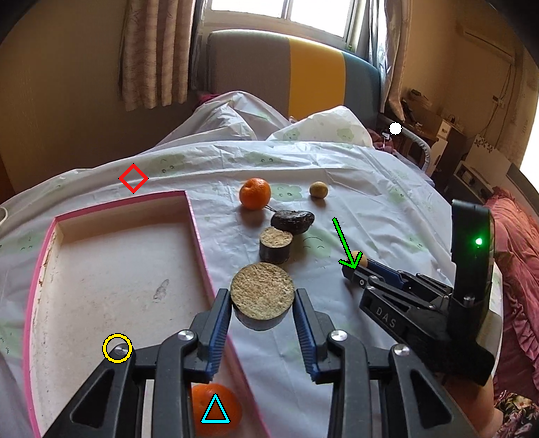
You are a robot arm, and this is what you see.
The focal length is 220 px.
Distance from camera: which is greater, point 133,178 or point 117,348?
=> point 133,178
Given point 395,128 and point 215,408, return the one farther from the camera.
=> point 395,128
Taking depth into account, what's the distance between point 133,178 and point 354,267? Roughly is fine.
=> ~13 in
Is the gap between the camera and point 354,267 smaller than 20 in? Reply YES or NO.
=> YES
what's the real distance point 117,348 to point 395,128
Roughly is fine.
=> ~64 in
